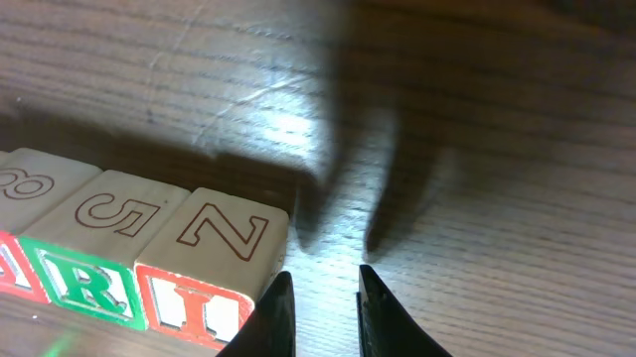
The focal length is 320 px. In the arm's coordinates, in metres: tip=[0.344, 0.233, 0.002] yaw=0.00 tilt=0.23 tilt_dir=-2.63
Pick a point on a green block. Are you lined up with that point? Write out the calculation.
Green block: pixel (89, 284)
Going straight down, the gripper lands at: (322, 264)
Gap right in the image ≈ -0.055 m
Gap up in the image ≈ 0.011 m (measured in the arm's xy plane; from this camera angle, the point appears below the landing spot)
Image right, in the arm's axes = (cos(yaw), sin(yaw)) = (cos(0.00), sin(0.00)) = (1.000, 0.000)
Image up, in the arm's axes = (-sin(yaw), cos(yaw)) = (0.000, 1.000)
Move = gap right · image right + gap up · image up = -0.055 · (1.000, 0.000) + 0.011 · (0.000, 1.000) = (-0.055, 0.011) m
New position = tip + move = (0.344, 0.233) + (-0.055, 0.011) = (0.289, 0.244) m
Distance to move = √((-0.055)² + 0.011²) = 0.056 m
Lined up (within 0.02 m)? 0.056 ≥ 0.02, so no
